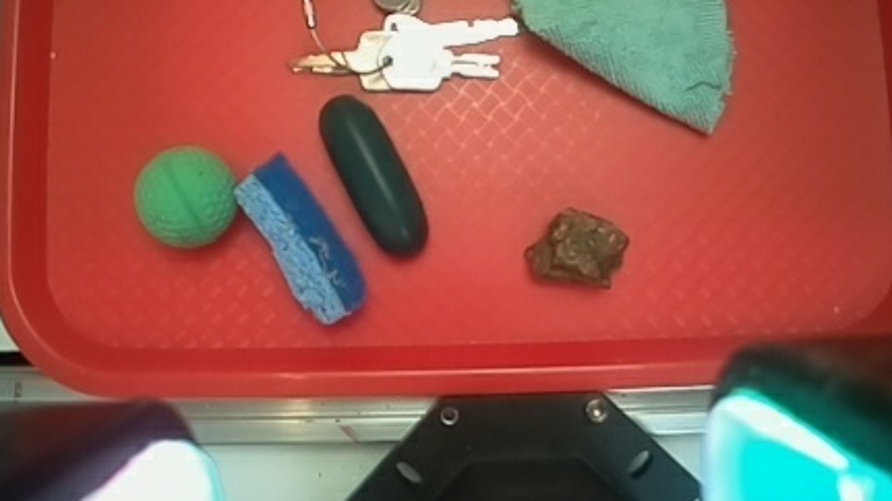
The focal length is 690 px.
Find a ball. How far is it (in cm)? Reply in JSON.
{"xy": [185, 197], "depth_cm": 25.1}
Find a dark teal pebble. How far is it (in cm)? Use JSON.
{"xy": [373, 174], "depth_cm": 27.1}
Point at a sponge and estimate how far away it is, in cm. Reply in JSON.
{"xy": [303, 239], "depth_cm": 26.2}
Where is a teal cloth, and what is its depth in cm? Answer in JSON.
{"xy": [636, 13], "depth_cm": 29.2}
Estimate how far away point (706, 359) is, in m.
0.278
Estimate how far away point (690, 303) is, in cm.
29.1
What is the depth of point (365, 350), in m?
0.285
